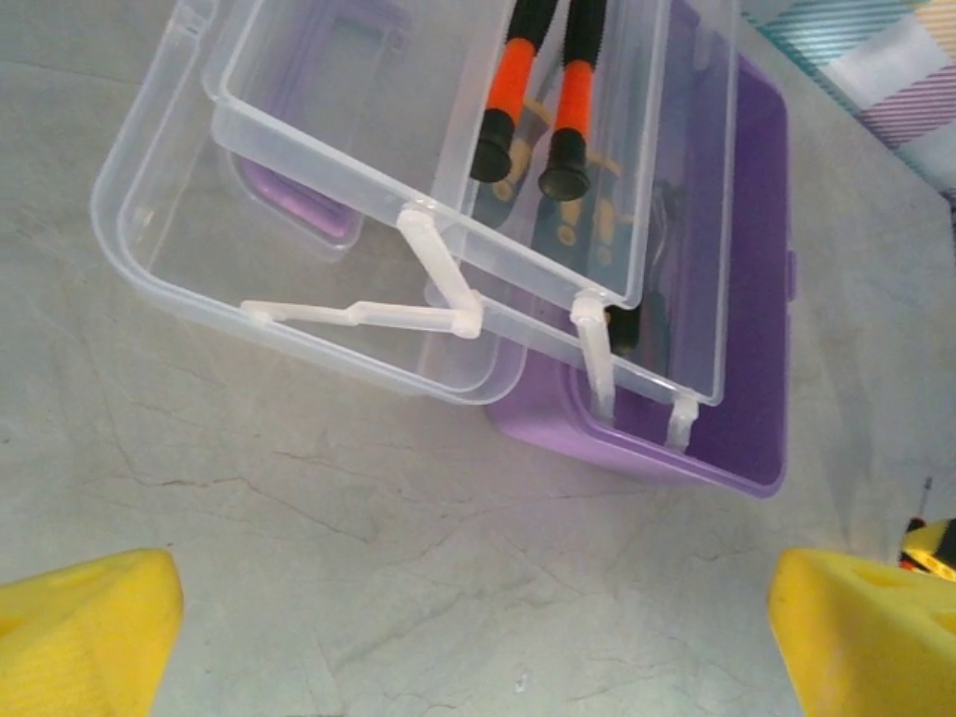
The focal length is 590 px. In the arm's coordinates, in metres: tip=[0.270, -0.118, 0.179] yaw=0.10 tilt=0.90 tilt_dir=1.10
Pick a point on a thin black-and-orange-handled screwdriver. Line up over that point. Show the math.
Thin black-and-orange-handled screwdriver: at (486, 168)
Going straight down, the gripper lands at: (234, 549)
Error right in the image ≈ 0.032 m
Error up in the image ≈ 0.108 m
Image right, in the arm's axes = (cos(yaw), sin(yaw)) = (cos(0.10), sin(0.10)) = (0.995, 0.100)
Image up, in the arm's axes = (-sin(yaw), cos(yaw)) = (-0.100, 0.995)
Move = error right * image right + error up * image up = 0.032 * (0.995, 0.100) + 0.108 * (-0.100, 0.995) = (0.021, 0.111) m
Goal = tip + move = (0.270, -0.118) + (0.021, 0.111) = (0.291, -0.007) m
Distance to move = sqrt(0.021^2 + 0.111^2) = 0.113 m
Lined up before the move (within 0.02 m)? 0.113 >= 0.02, so no
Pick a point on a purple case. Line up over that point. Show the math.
Purple case: at (738, 441)
Going straight down, the gripper lands at: (234, 549)
Error right in the image ≈ 0.243 m
Error up in the image ≈ 0.050 m
Image right, in the arm's axes = (cos(yaw), sin(yaw)) = (cos(0.10), sin(0.10)) = (0.995, 0.100)
Image up, in the arm's axes = (-sin(yaw), cos(yaw)) = (-0.100, 0.995)
Move = error right * image right + error up * image up = 0.243 * (0.995, 0.100) + 0.050 * (-0.100, 0.995) = (0.237, 0.074) m
Goal = tip + move = (0.270, -0.118) + (0.237, 0.074) = (0.507, -0.044) m
Distance to move = sqrt(0.237^2 + 0.074^2) = 0.248 m
Lined up before the move (within 0.02 m)? 0.248 >= 0.02, so no
